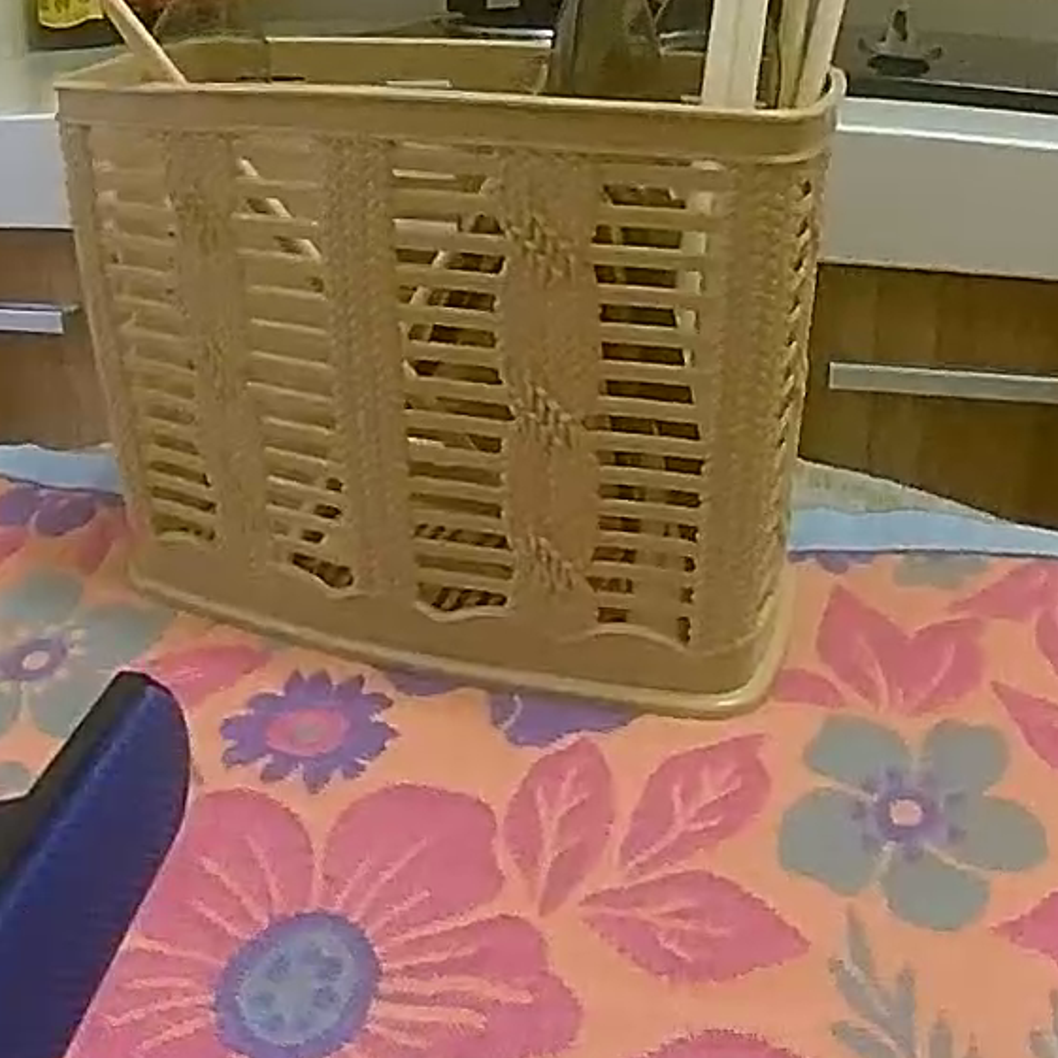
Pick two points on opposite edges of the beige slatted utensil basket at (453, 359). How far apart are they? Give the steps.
Actual size: about 16.1 cm
Opposite edges: (388, 662), (456, 43)
Size in the image = sqrt((456 - 388)^2 + (662 - 43)^2) = 623 px
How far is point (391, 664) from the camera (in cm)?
28.3
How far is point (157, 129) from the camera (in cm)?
24.3
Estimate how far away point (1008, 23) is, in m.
0.930
